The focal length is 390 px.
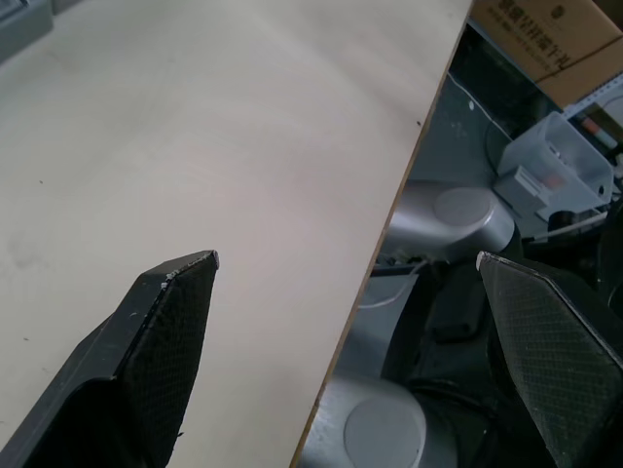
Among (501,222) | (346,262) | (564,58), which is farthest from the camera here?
(564,58)

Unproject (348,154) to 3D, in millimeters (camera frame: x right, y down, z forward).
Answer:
(20, -42, 207)

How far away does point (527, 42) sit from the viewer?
1.186 metres

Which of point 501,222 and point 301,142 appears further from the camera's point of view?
point 501,222

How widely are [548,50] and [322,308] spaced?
138.2 cm

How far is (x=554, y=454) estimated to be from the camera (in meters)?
0.068

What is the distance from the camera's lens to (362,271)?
0.604 feet

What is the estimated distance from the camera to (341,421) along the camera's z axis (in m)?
0.272

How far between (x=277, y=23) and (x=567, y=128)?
1364 mm

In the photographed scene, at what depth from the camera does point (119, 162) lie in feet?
0.496

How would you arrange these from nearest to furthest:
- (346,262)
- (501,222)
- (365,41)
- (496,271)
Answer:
(496,271)
(346,262)
(365,41)
(501,222)

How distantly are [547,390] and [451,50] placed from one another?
27.5 centimetres

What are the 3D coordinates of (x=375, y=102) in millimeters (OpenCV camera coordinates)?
(37, -76, 224)

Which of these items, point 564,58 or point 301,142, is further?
point 564,58

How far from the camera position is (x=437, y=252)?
1.320ft

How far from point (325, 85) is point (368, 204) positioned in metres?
0.071

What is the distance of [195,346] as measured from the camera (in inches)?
3.28

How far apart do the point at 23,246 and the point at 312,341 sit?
10.5 cm

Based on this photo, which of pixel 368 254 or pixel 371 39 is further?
pixel 371 39

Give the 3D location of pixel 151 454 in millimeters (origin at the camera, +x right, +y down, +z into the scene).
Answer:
(-28, 39, 66)

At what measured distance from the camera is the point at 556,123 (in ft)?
4.128

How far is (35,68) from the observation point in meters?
0.154
